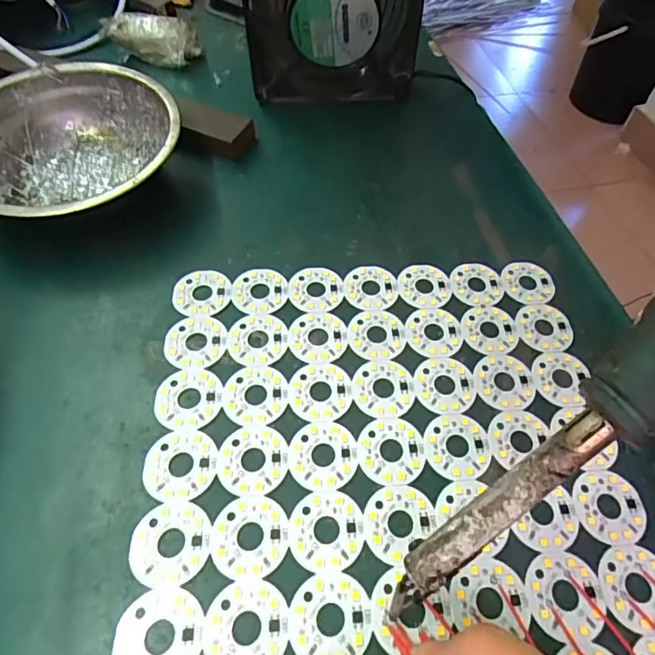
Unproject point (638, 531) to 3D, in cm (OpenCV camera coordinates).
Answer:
(13.3, 8.6, 21.7)

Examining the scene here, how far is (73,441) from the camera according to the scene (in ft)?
0.782

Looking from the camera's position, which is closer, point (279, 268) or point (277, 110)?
point (279, 268)

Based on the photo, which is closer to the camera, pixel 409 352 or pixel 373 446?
pixel 373 446

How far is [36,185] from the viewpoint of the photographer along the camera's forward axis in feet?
1.053

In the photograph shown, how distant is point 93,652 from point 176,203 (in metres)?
0.235

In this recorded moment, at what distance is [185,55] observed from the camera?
0.397 m

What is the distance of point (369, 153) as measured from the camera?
1.149 feet

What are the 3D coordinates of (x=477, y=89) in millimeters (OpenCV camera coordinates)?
(541, -853, 1714)

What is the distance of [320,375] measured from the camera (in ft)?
0.838

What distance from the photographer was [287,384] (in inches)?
9.94

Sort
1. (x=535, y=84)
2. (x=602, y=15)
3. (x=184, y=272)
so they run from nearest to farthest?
1. (x=184, y=272)
2. (x=602, y=15)
3. (x=535, y=84)

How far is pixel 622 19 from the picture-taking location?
136.3cm

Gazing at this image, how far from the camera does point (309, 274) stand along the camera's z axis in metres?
0.289

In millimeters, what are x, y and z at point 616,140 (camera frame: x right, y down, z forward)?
(968, -625, 1585)

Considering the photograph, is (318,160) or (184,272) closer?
(184,272)

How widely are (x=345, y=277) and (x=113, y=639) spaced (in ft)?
0.615

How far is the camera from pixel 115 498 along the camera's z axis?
22.6 cm

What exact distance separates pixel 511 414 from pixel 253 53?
305mm

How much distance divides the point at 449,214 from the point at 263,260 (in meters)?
0.121

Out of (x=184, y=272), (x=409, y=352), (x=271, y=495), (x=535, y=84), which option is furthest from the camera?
(x=535, y=84)

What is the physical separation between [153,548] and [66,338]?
0.116m

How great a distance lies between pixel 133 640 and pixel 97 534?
0.138ft
